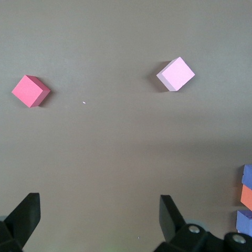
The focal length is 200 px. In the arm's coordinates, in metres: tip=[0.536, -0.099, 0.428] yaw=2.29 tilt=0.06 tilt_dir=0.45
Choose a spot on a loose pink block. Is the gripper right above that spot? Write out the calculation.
Loose pink block: pixel (176, 74)
Where the gripper would land: (111, 128)
Gap right in the image: about 0.164 m
Gap up in the image: about 0.141 m
Image right, in the arm's axes = (cos(yaw), sin(yaw)) = (cos(2.29), sin(2.29)) = (-0.659, 0.752)
Image up, in the arm's axes = (-sin(yaw), cos(yaw)) = (-0.752, -0.659)
Move = gap right * image right + gap up * image up = 0.164 * (-0.659, 0.752) + 0.141 * (-0.752, -0.659) = (-0.214, 0.030) m
Goal = tip + move = (0.536, -0.099) + (-0.214, 0.030) = (0.322, -0.069) m
Distance to move = sqrt((-0.214)^2 + 0.030^2) = 0.216 m
Lined up (within 0.02 m)? 0.216 >= 0.02, so no
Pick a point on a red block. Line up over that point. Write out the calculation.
Red block: pixel (30, 91)
Where the gripper would land: (111, 128)
Gap right in the image: about -0.205 m
Gap up in the image: about 0.109 m
Image right, in the arm's axes = (cos(yaw), sin(yaw)) = (cos(2.29), sin(2.29)) = (-0.659, 0.752)
Image up, in the arm's axes = (-sin(yaw), cos(yaw)) = (-0.752, -0.659)
Move = gap right * image right + gap up * image up = -0.205 * (-0.659, 0.752) + 0.109 * (-0.752, -0.659) = (0.053, -0.226) m
Goal = tip + move = (0.536, -0.099) + (0.053, -0.226) = (0.589, -0.325) m
Distance to move = sqrt(0.053^2 + (-0.226)^2) = 0.232 m
Lined up to begin with (within 0.02 m)? 0.232 >= 0.02, so no
